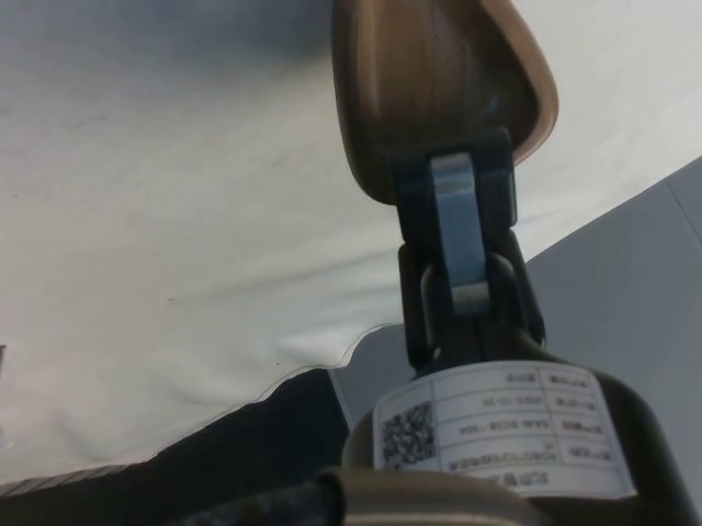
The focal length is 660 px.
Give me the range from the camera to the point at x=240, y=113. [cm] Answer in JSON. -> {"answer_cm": 28.1}
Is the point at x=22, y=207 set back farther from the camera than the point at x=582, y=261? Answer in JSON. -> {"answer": false}
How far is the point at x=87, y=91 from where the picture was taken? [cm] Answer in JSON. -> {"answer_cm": 23.7}
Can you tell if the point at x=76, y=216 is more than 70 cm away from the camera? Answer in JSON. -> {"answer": false}
